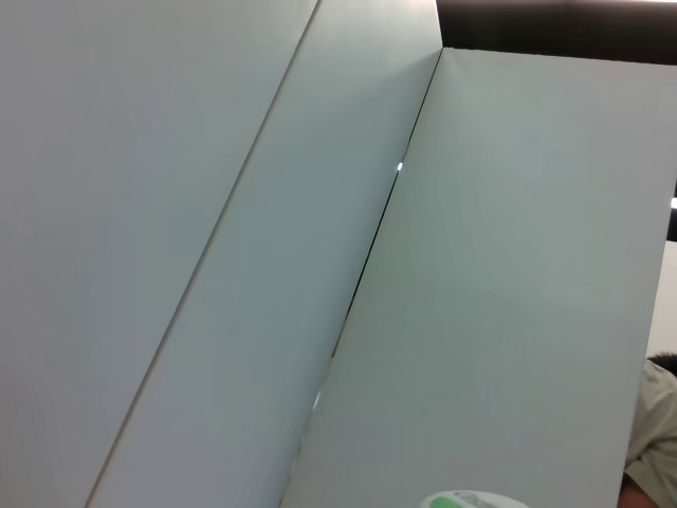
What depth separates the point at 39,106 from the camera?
390mm

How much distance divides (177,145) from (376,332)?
0.477 m

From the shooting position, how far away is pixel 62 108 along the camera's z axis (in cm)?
40.5

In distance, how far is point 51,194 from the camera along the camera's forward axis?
410 mm

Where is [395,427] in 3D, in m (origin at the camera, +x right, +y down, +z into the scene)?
(0.084, 0.224, 0.846)

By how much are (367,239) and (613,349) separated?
0.352 meters

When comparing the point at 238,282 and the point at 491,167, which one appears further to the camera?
the point at 491,167

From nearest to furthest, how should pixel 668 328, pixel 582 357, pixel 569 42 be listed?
pixel 582 357, pixel 668 328, pixel 569 42

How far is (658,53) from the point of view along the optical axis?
2708 millimetres

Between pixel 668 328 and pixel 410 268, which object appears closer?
pixel 410 268

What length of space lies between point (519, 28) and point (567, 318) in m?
2.328

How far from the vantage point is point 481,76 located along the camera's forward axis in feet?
3.369

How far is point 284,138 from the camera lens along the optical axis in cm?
65.3

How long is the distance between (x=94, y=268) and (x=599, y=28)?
108.18 inches

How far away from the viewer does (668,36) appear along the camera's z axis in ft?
8.584

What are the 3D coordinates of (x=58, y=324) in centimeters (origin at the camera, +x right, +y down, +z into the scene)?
(-18.4, 4.6, 43.8)

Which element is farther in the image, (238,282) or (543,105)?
(543,105)

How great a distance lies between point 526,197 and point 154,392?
0.600 meters

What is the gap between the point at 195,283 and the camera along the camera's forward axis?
1.863ft

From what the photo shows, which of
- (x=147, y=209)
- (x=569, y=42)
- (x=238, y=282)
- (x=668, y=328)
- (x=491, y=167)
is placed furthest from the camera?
(x=569, y=42)

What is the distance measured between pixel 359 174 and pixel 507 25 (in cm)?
231.1

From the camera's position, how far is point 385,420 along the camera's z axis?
852mm

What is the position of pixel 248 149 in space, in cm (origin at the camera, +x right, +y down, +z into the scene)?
(-7.7, -9.9, 59.7)
